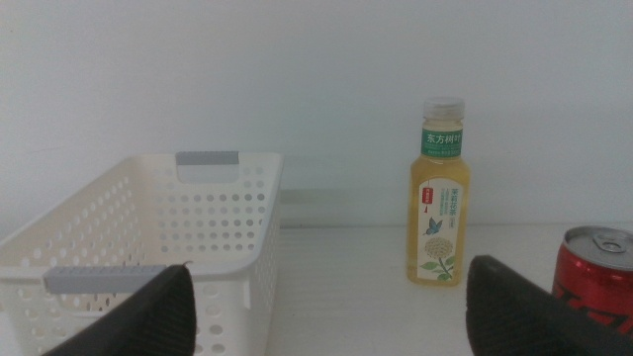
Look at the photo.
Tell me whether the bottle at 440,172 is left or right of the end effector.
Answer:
right
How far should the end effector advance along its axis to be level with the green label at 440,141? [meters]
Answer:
0.347 meters
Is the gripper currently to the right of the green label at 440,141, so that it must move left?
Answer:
no
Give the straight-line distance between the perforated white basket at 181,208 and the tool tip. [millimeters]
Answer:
440 millimeters
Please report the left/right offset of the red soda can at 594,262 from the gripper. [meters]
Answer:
right: 0.167 meters
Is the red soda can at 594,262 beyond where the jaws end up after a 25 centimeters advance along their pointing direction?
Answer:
no
